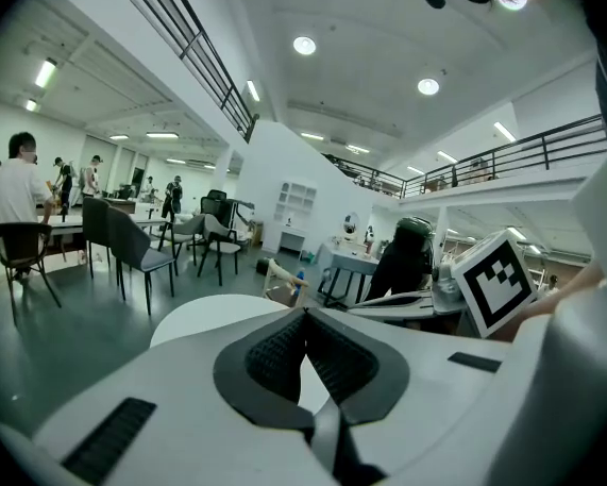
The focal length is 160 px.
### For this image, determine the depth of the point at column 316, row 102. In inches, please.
208.1 in

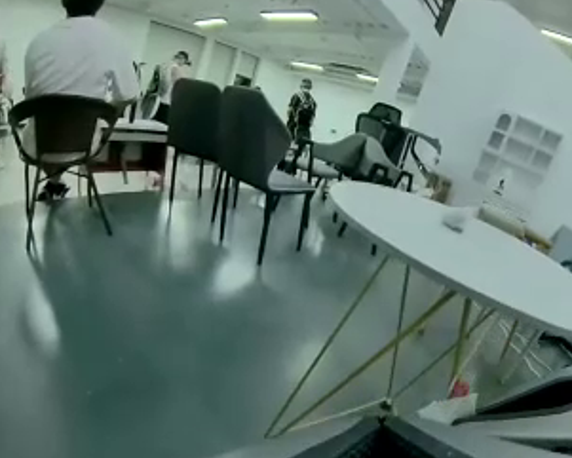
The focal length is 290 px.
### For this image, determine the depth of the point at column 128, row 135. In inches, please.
79.5 in

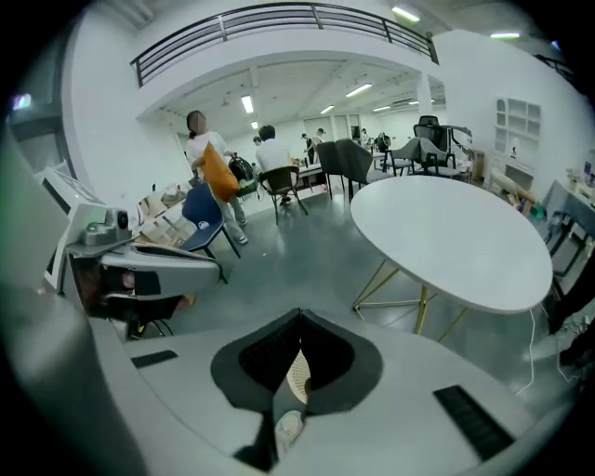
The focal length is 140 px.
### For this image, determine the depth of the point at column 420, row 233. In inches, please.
7.8 in

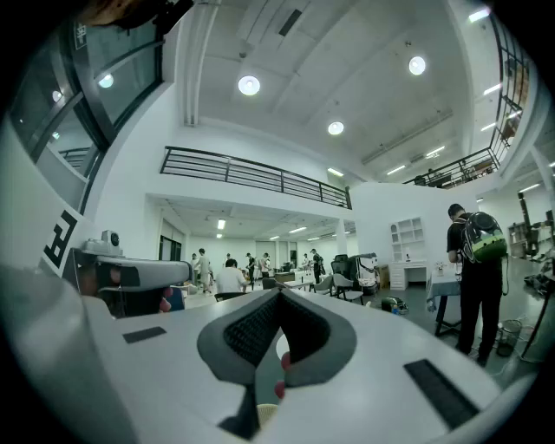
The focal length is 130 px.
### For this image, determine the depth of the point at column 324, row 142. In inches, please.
202.7 in

